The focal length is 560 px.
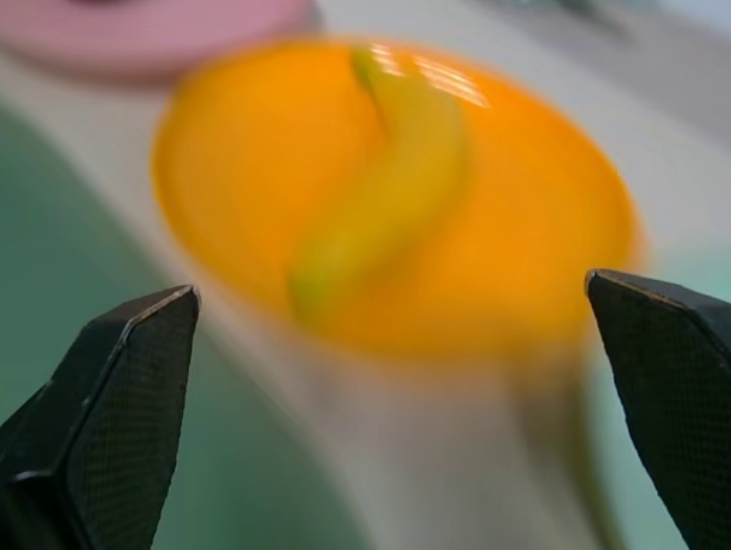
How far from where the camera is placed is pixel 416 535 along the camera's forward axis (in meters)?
0.156

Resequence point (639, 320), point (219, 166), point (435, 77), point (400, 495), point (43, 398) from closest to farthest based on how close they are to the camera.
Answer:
point (43, 398) < point (639, 320) < point (400, 495) < point (219, 166) < point (435, 77)

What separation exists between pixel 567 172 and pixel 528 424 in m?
0.138

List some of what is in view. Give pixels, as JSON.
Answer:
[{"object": "banana", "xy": [388, 189]}]

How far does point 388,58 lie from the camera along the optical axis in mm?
297

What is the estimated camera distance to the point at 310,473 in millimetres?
158

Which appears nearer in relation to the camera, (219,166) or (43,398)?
(43,398)

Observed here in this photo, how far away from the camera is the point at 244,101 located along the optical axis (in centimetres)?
26.5

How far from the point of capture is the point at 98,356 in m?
0.067

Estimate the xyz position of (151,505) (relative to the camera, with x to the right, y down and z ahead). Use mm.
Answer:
(-30, 32, 76)

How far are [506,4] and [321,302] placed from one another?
36.5 centimetres

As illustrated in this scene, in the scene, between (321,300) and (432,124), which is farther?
(432,124)

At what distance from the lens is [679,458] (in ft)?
0.256

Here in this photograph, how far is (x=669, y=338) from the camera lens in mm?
80

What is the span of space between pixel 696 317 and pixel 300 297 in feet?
0.452

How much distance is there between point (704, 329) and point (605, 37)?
0.450m

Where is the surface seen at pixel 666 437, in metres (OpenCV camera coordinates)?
(0.042, 0.023, 0.081)

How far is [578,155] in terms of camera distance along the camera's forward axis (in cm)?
27.6
